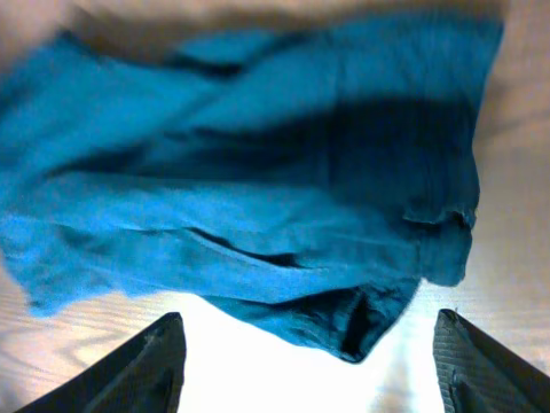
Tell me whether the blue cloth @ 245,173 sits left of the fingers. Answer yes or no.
Yes
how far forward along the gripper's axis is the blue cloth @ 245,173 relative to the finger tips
16.3 centimetres
